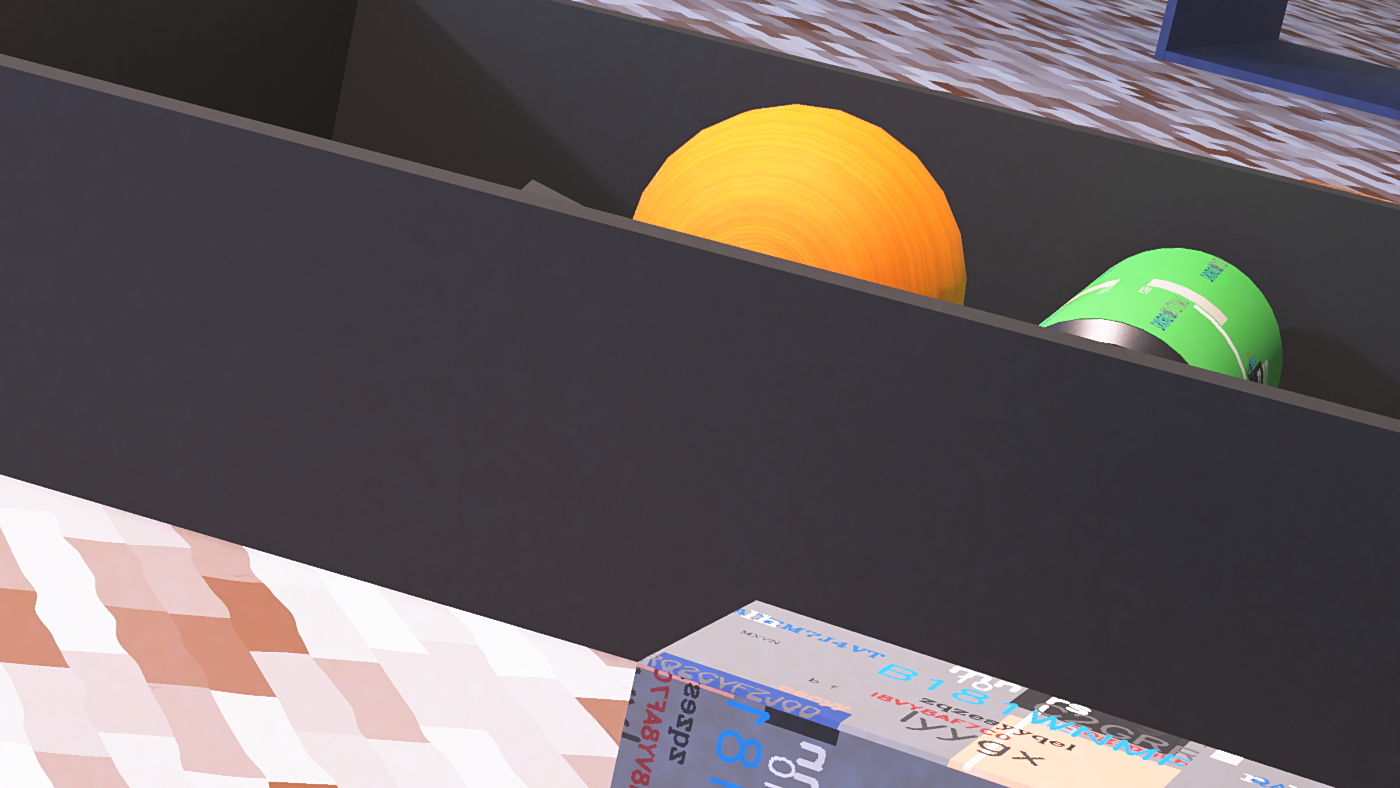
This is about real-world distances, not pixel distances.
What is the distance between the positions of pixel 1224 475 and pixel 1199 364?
0.152 metres

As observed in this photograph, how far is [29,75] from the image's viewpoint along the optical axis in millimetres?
601

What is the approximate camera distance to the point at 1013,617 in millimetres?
567

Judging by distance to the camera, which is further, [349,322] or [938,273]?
[938,273]

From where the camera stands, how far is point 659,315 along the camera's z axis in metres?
0.576

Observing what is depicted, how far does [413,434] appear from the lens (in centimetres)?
59.2

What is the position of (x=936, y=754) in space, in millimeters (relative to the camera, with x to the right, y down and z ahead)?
(32, 49, 446)

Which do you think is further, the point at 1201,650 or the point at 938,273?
the point at 938,273

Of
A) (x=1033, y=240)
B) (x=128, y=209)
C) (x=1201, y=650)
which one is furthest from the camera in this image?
(x=1033, y=240)

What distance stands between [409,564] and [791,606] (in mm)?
71

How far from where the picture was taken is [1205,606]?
1.828 ft

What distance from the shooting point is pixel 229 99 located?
82.3 cm

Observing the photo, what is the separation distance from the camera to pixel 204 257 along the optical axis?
1.961 feet

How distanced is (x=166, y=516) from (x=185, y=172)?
0.064 meters

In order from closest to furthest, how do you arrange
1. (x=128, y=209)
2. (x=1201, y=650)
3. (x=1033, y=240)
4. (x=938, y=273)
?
1. (x=1201, y=650)
2. (x=128, y=209)
3. (x=938, y=273)
4. (x=1033, y=240)

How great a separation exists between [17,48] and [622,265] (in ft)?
0.629

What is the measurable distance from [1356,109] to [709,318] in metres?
1.287

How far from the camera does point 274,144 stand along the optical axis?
23.24 inches

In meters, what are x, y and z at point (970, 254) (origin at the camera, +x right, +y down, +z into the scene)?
(0.070, -0.036, 0.854)

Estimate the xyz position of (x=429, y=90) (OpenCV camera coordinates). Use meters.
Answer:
(-0.073, -0.081, 0.888)

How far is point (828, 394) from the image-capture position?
0.569 metres

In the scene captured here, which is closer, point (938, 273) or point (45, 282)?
point (45, 282)

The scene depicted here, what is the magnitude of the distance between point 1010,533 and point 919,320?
0.130ft
